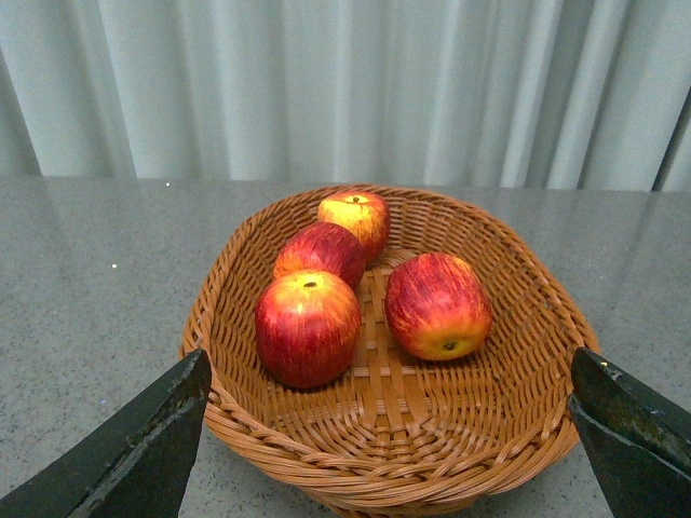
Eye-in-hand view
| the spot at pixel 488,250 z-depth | 14.6 in |
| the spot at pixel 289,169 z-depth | 27.7 in |
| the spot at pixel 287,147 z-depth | 26.9 in |
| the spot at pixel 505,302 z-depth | 12.8 in |
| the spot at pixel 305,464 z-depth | 6.7 in |
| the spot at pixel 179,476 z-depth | 3.4 in |
